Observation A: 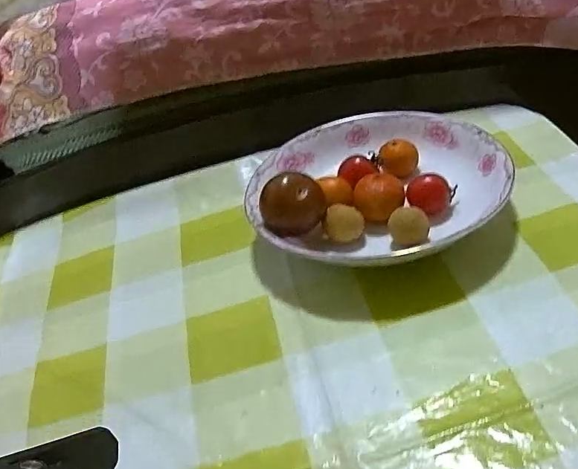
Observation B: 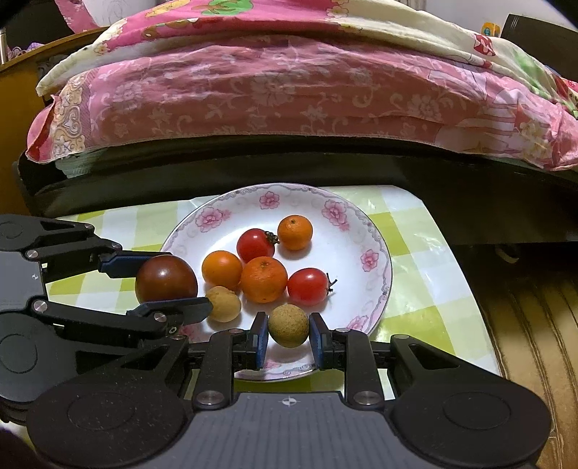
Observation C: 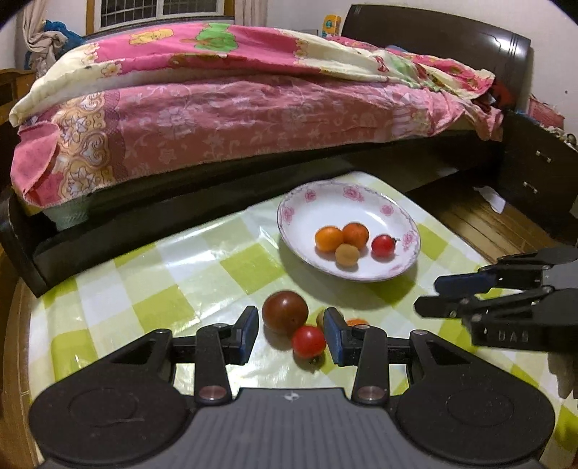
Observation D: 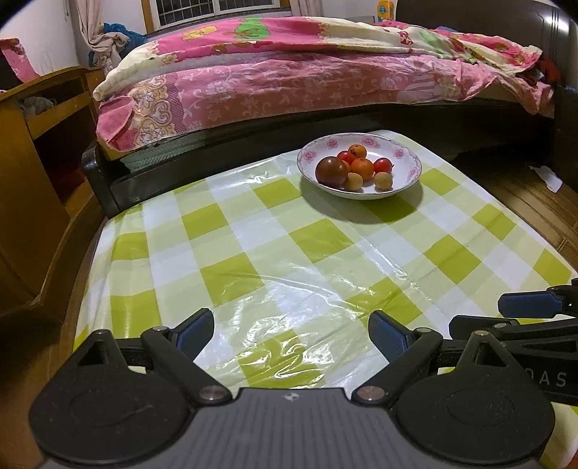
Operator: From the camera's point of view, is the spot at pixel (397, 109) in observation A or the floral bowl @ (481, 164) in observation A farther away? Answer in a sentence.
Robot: The spot at pixel (397, 109) in observation A is further.
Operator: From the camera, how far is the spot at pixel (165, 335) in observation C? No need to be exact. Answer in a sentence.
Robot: I'd say 0.09 m.
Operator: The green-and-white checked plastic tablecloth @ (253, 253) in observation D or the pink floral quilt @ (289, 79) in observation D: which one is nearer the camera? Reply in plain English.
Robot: The green-and-white checked plastic tablecloth, by the look of it.
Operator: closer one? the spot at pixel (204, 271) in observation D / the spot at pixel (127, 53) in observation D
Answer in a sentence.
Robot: That's the spot at pixel (204, 271) in observation D.
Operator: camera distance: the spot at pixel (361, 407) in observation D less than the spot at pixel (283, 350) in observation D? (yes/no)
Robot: yes
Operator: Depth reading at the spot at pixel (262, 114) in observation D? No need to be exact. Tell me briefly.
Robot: Maybe 0.40 m.
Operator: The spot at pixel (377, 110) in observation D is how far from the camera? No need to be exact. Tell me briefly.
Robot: Approximately 0.46 m.
